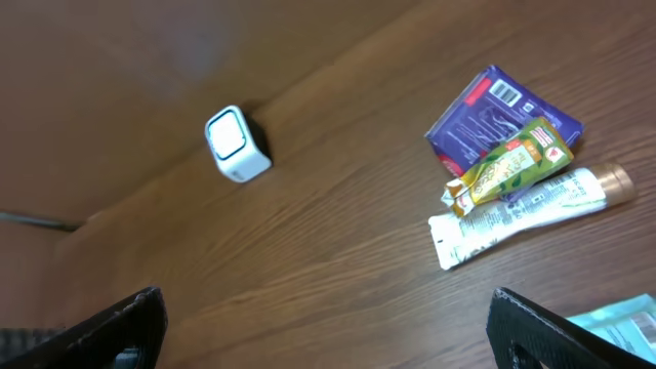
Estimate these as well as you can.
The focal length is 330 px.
### If the camera's axes are x right, y down, z forward, what are the coordinates of the white tube relative to the camera, in inches?
(10.8, 0.3, 13.6)

